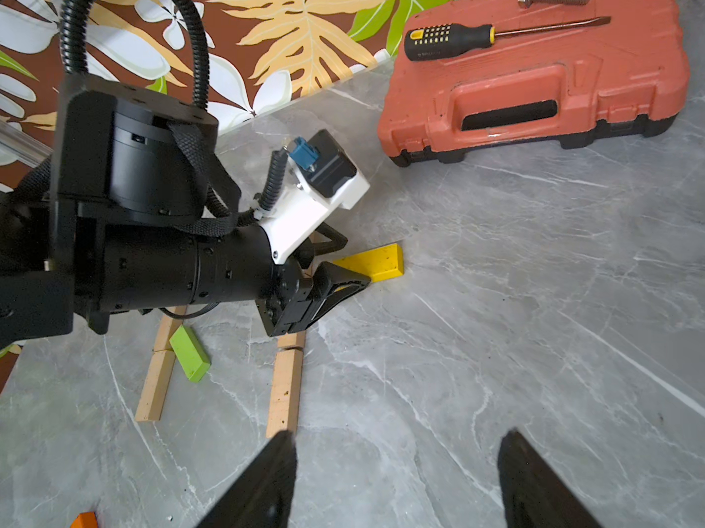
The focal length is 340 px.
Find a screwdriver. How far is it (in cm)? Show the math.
Pixel: (448, 41)
Endpoints: (404, 47), (610, 16)
Size in the image = sqrt((610 - 404)**2 + (47 - 16)**2) = 208 px
Real size ~ 18.9 cm
Distance from the camera = focal length * real size / size in the image = 340 * 18.9 / 208 = 30.9 cm
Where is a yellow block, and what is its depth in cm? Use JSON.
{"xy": [378, 262], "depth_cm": 34.2}
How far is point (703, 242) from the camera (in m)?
0.25
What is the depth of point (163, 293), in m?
0.21
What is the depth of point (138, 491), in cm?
36.6
